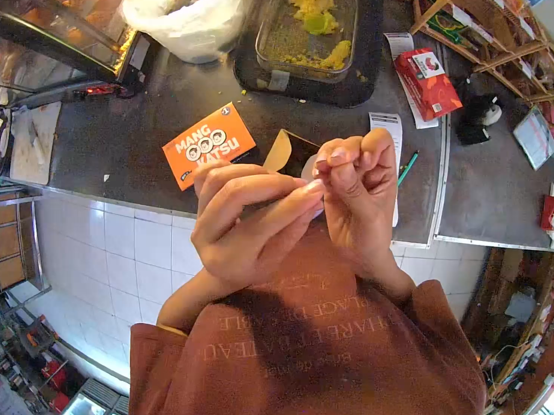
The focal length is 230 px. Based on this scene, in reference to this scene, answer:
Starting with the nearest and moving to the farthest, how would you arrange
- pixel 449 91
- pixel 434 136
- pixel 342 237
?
1. pixel 342 237
2. pixel 449 91
3. pixel 434 136

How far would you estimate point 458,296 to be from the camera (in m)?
1.268

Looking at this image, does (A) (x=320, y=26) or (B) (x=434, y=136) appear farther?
(B) (x=434, y=136)

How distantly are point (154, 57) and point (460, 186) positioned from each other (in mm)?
858

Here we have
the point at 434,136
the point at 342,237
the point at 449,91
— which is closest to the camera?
the point at 342,237

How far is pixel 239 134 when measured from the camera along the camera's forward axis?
0.424 meters

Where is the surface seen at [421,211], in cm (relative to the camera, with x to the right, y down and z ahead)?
(35.4, 1.0, 49.0)

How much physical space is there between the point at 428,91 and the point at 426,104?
3.5 centimetres

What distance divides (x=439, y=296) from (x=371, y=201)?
0.219m

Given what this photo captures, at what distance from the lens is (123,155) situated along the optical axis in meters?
0.464

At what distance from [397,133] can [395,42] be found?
261mm

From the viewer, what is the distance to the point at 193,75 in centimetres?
46.1

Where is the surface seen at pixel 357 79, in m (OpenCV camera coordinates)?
(0.185, -0.299, 0.453)

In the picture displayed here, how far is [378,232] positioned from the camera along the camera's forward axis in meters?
0.166

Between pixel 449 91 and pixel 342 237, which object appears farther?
pixel 449 91

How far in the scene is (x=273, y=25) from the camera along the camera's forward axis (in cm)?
43.1

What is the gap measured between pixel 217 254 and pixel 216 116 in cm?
36.6

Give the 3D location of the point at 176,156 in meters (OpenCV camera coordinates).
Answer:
(-0.202, -0.101, 0.426)

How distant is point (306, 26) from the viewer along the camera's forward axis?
41.9cm

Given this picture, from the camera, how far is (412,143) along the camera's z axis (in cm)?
47.4

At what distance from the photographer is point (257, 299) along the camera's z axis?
22.4 cm

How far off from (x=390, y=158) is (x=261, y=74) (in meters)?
0.419
